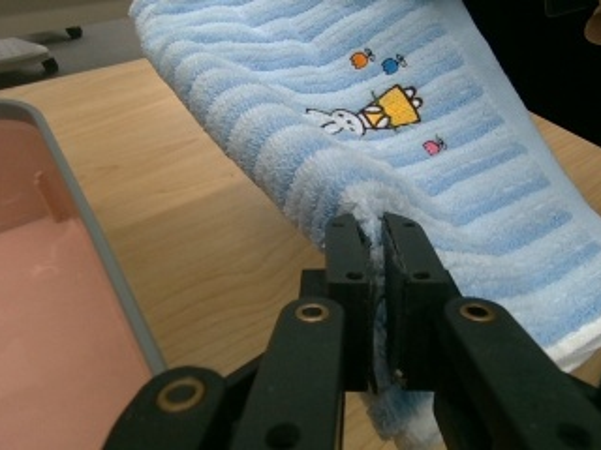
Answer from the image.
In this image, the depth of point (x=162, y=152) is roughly 35.8 centimeters.
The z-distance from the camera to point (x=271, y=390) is 5.3 centimeters.
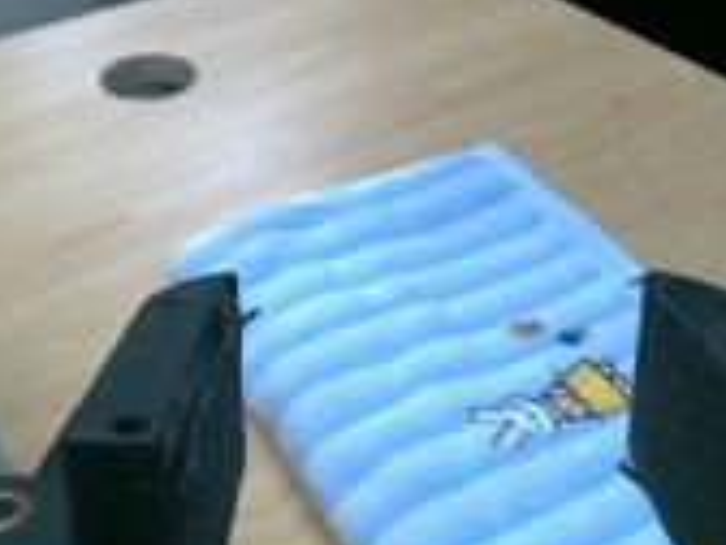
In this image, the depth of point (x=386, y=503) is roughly 26.6 centimeters.
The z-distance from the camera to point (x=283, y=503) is 28.8 centimeters.
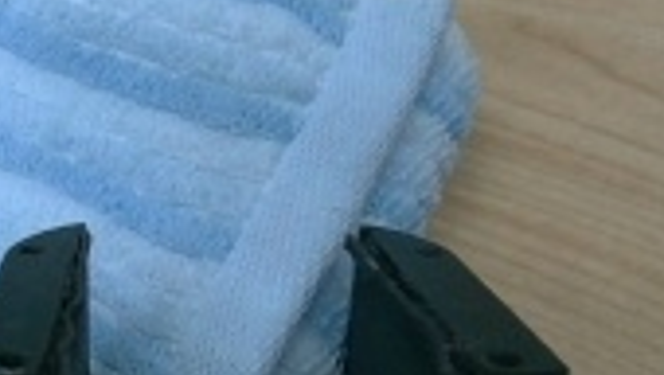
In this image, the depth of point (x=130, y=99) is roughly 12.0 centimeters.
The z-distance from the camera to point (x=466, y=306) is 8.1 centimeters.
